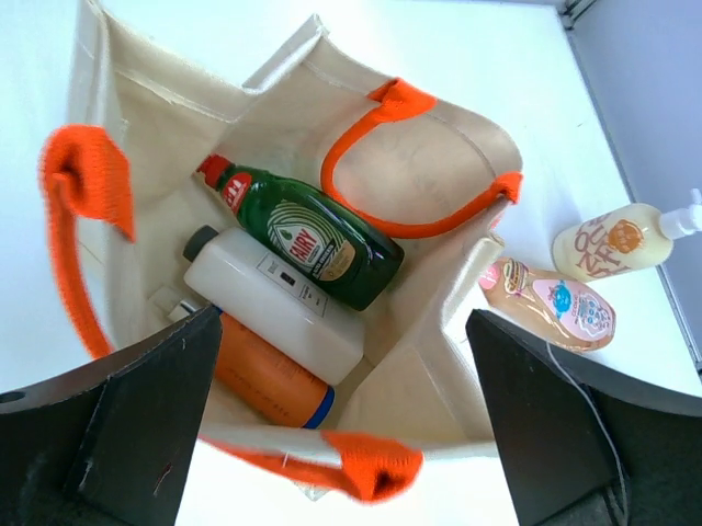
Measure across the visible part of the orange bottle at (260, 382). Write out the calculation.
Physical size ≈ 5.3 cm
Opposite edges: (246, 404), (282, 352)
Size in the image = √((282 - 246)² + (404 - 352)²) = 63 px
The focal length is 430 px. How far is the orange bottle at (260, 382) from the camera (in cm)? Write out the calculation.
Distance from the camera = focal length × physical size / size in the image = 430 × 5.3 / 63 = 36.2 cm
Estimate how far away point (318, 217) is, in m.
0.384
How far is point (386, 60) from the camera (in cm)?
55.7
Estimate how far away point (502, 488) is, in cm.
47.1
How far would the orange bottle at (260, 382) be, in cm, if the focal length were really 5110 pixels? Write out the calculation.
Distance from the camera = focal length × physical size / size in the image = 5110 × 5.3 / 63 = 429.9 cm
